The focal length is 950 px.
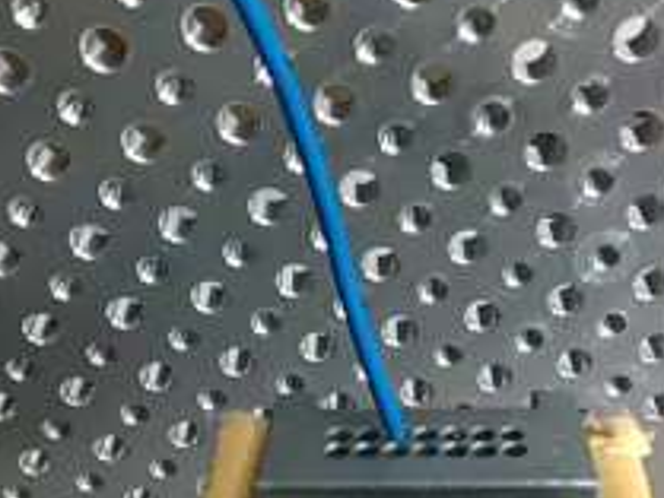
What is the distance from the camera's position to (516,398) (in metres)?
0.23

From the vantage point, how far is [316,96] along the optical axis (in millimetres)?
193

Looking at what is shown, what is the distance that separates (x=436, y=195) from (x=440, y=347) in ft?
0.14

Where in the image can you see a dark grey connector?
(424, 477)

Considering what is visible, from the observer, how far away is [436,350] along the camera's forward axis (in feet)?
0.75

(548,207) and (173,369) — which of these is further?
(173,369)

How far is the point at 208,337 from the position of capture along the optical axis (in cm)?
22.7

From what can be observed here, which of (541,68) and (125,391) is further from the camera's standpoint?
(125,391)

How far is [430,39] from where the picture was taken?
185 mm

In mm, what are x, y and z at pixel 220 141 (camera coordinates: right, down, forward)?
(-22, -22, 199)

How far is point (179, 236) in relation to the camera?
0.700 feet

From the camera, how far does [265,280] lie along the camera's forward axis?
0.715ft

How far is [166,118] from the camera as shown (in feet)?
0.64

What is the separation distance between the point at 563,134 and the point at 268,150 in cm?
6.1

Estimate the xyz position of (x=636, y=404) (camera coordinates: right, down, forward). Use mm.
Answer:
(77, 39, 235)

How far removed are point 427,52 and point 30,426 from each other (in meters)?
0.14

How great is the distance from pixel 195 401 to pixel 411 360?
0.06 m
